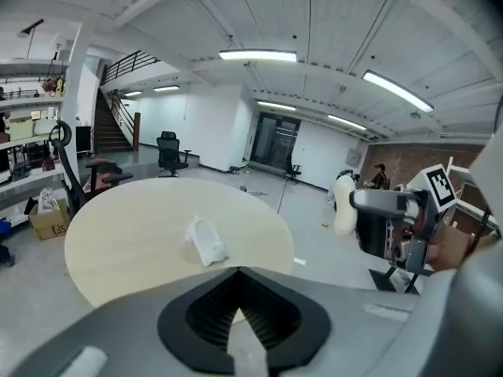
the dish at (207, 242) width - 3 in
